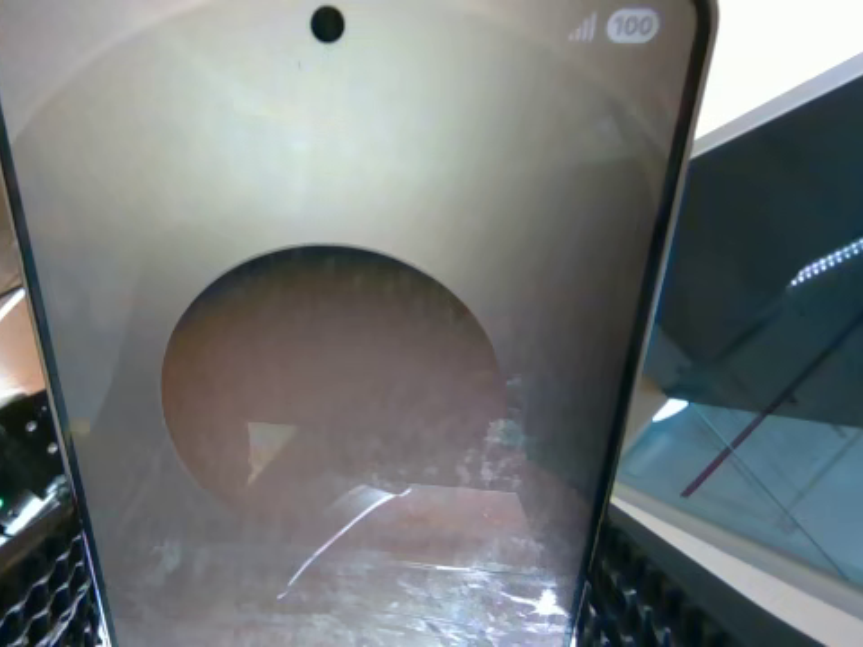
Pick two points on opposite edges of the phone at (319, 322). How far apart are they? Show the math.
True span ≈ 8.6 cm
Edge pixels: (35, 322), (646, 322)
Span in the image = 646 - 35 = 611 px
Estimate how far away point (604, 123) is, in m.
0.07
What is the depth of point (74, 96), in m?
0.07
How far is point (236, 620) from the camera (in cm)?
10.3
